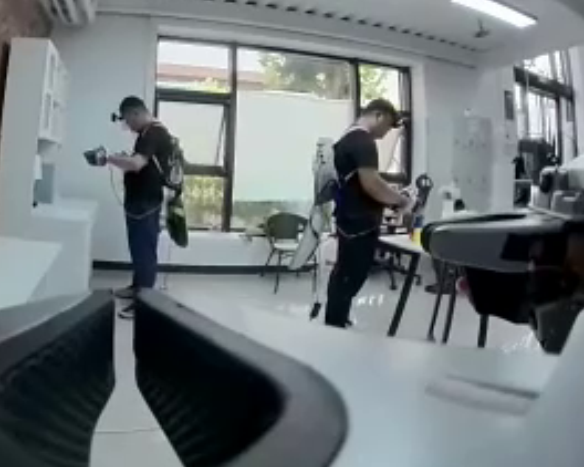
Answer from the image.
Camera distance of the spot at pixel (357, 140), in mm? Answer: 2092 mm
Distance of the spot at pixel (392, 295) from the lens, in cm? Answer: 362 cm
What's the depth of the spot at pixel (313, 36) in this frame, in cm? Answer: 373 cm
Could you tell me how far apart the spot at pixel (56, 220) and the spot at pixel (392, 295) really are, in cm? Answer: 310 cm
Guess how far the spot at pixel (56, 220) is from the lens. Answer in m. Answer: 1.70 m
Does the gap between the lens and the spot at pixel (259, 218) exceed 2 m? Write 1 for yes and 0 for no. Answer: 1
